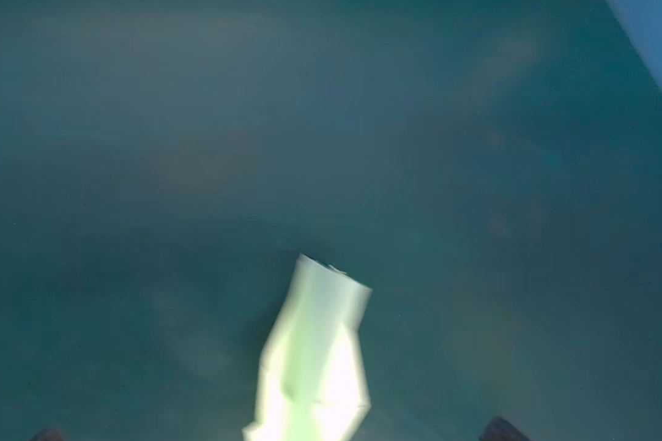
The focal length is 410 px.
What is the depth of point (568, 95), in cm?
49.9
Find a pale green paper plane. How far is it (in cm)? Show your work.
Pixel: (311, 389)
Edge pixels: (257, 391), (363, 416)
Size in pixels = sqrt((363 - 257)^2 + (416 - 391)^2) = 109 px
True size ≈ 8.5 cm
Distance from the camera = focal length * true size / size in pixels = 410 * 8.5 / 109 = 32.0 cm
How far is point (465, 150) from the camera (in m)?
0.435
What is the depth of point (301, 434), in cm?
30.6
